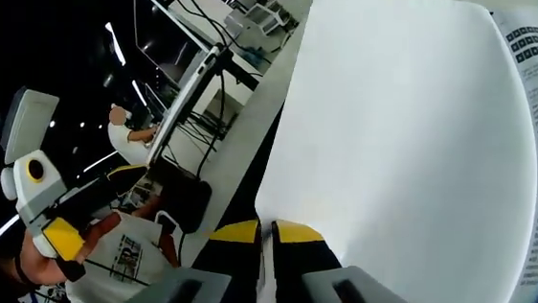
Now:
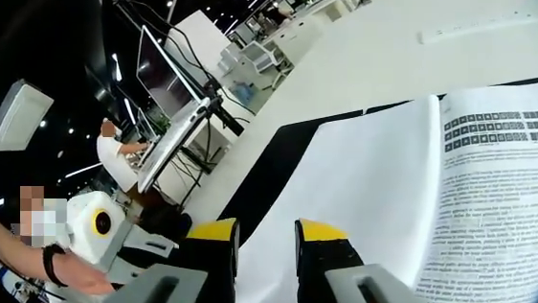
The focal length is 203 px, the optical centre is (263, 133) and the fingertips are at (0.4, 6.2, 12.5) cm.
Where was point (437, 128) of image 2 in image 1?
[501, 38]
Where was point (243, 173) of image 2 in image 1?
[265, 127]
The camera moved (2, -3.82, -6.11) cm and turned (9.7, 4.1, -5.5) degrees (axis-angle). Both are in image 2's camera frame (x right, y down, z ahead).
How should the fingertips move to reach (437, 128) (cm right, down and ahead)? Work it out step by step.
In image 1: (501, 38)
Lens distortion: too large to triangulate
Estimated depth ≈ 13.3 cm
Right of the camera ≈ 15.8 cm
Down from the camera ≈ -0.5 cm
From the fingertips = (right, down, depth) − fingertips = (15.8, -0.5, 13.3) − (0.4, 6.2, 12.5) = (15.4, -6.7, 0.8) cm
Would closing now pinch that exact spot? no
